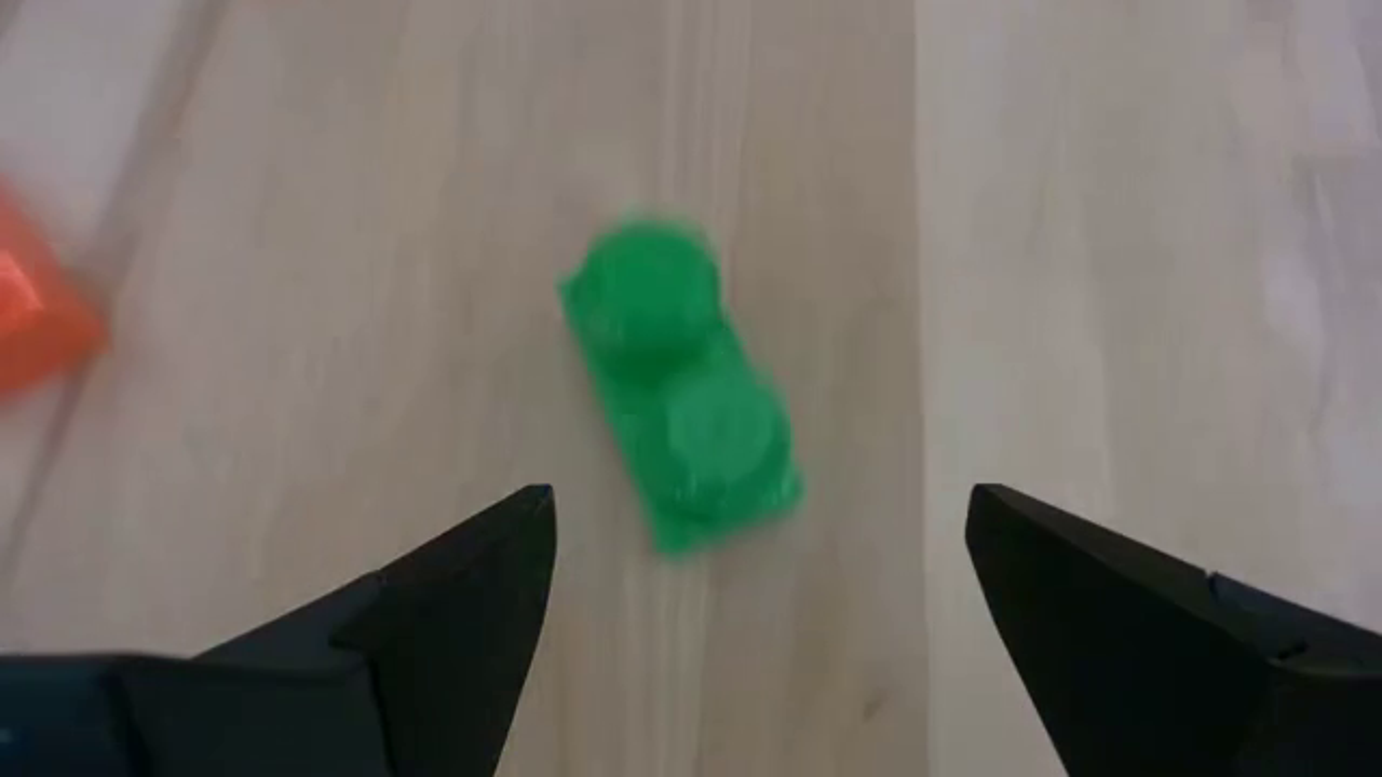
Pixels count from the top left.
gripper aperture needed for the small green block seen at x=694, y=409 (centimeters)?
2.9 centimeters
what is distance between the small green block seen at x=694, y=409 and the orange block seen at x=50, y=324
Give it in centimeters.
13.1 centimeters
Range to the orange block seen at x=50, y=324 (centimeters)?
13.9 centimeters
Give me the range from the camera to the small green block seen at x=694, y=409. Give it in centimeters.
12.3 centimeters
